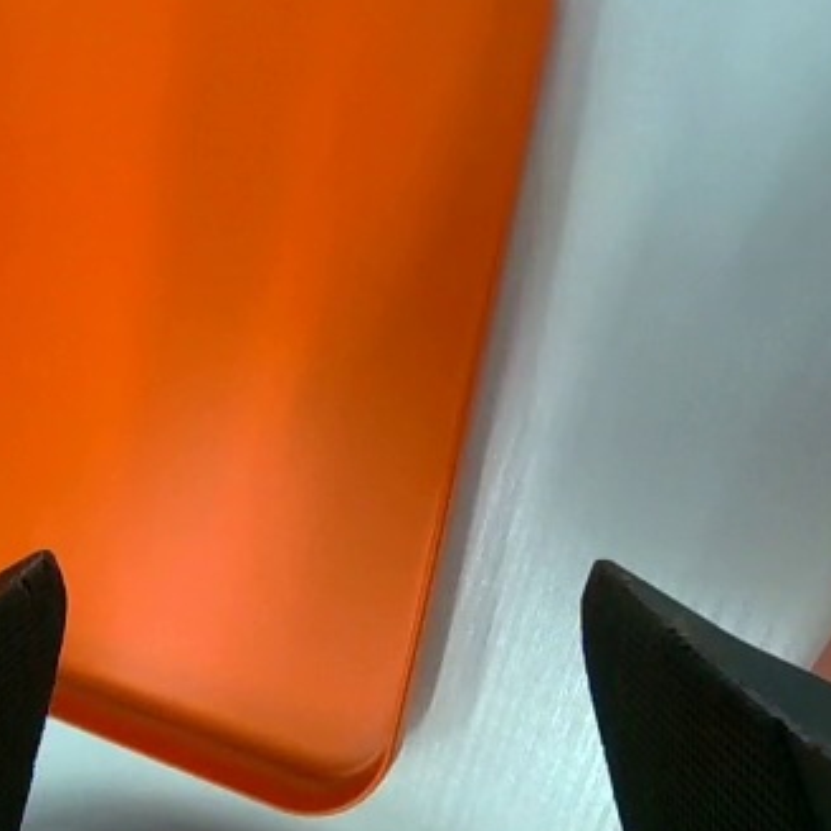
Operator: How much further along its pointing direction must the tool tip go to reach the level of the orange lid seen at (150, 140)? Round it.
Robot: About 11 centimeters.
Operator: How far left or right should I steer the arm to line up with the orange lid seen at (150, 140)? Round it.
Robot: My estimate is 4 centimeters left.
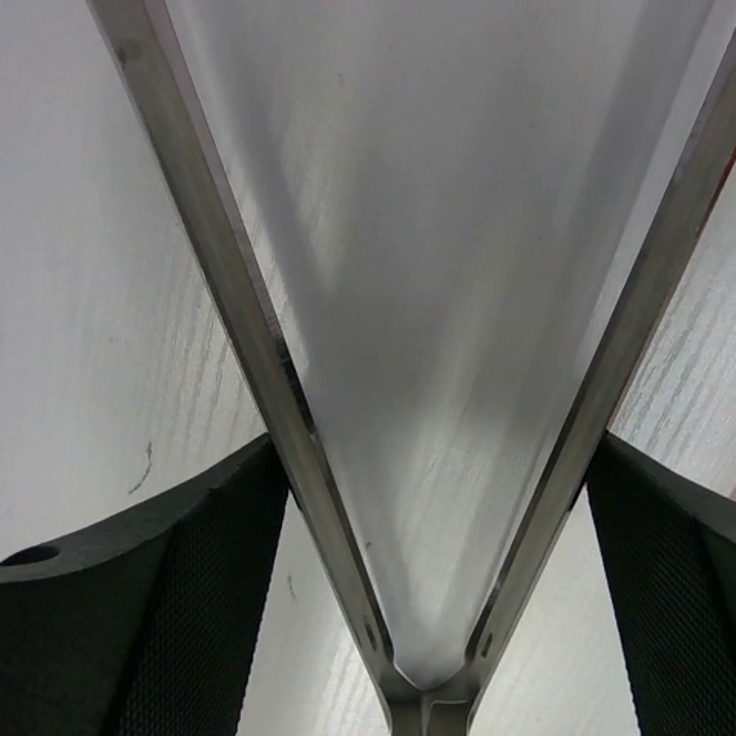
Operator: How much further along its pointing direction must the tool tip go to reach the level of the metal rail seen at (137, 26)? Round it.
Robot: About 4 centimeters.
Operator: How far left or right should I steer the arm to line up with the metal rail seen at (137, 26)? Round it.
Robot: My estimate is 6 centimeters left.
